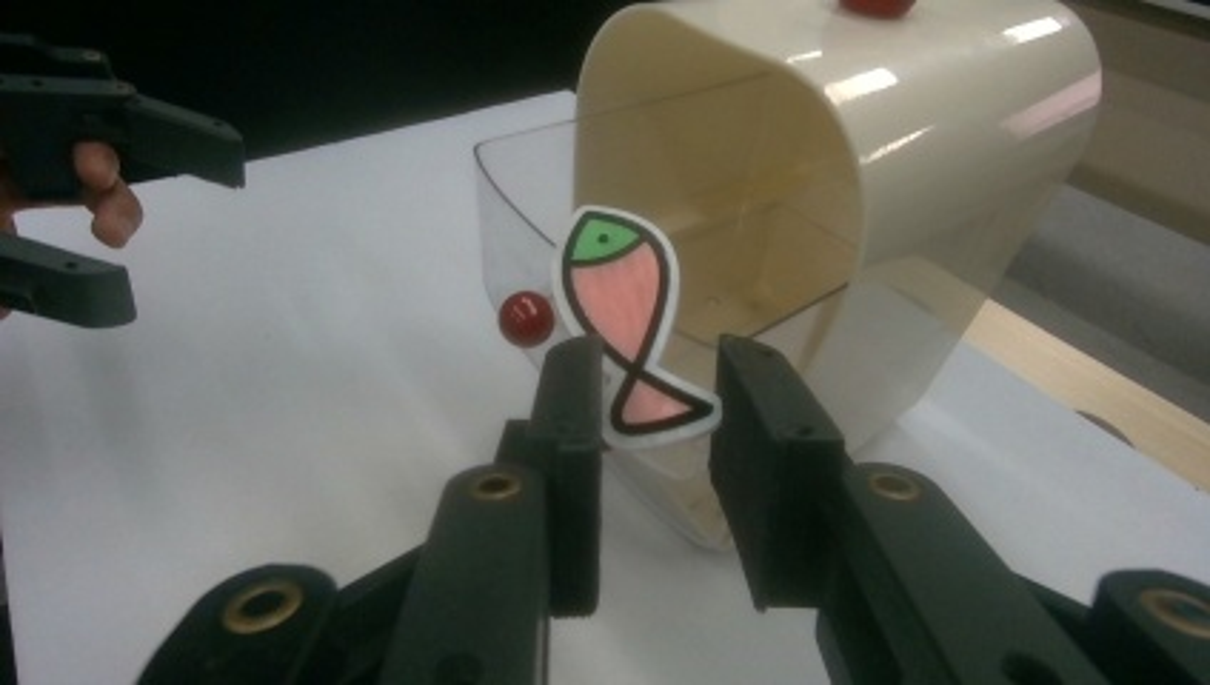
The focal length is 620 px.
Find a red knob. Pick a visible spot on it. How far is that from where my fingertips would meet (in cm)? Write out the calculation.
Where the fingertips would meet: at (652, 378), depth ≈ 11.2 cm
Red knob: at (526, 318), depth ≈ 18.2 cm
Forward = object depth - fingertip depth = 18.2 - 11.2 = 7.0 cm
Right of the fingertips ≈ -3.1 cm
Down from the fingertips ≈ -1.4 cm
Distance = √(forward² + right² + down²) = √(7.0² + (-3.1)² + (-1.4)²) = 7.8 cm
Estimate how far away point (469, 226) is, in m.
0.460
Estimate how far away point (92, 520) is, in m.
0.272
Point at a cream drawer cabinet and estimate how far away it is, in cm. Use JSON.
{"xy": [914, 158], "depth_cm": 16.1}
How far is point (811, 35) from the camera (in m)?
0.171
